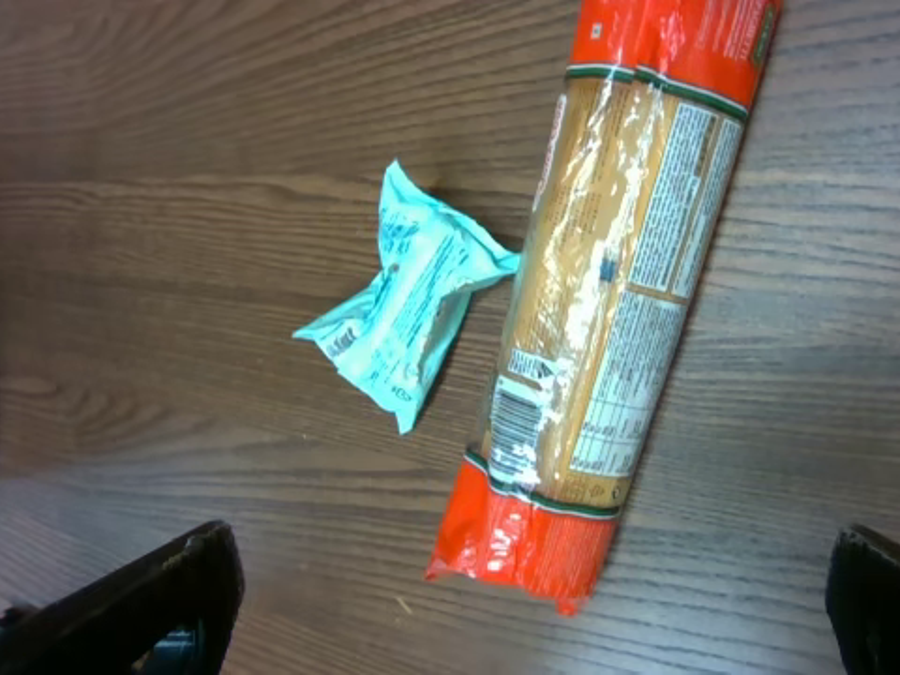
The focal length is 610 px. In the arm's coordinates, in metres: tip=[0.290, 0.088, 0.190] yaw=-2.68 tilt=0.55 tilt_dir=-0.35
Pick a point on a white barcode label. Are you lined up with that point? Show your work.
White barcode label: at (522, 405)
Going straight down, the gripper lands at: (703, 396)
Error right in the picture ≈ -0.070 m
Error up in the picture ≈ -0.003 m
Picture right, in the arm's axes = (cos(yaw), sin(yaw)) = (cos(-2.68), sin(-2.68)) = (-0.895, -0.445)
Picture up, in the arm's axes = (-sin(yaw), cos(yaw)) = (0.445, -0.895)
Move = error right × picture right + error up × picture up = -0.070 × (-0.895, -0.445) + (-0.003) × (0.445, -0.895) = (0.061, 0.034) m
Target = tip + move = (0.290, 0.088) + (0.061, 0.034) = (0.351, 0.122) m
Distance to move = √(0.061² + 0.034²) = 0.070 m
Lined up (within 0.02 m)? 0.070 ≥ 0.02, so no
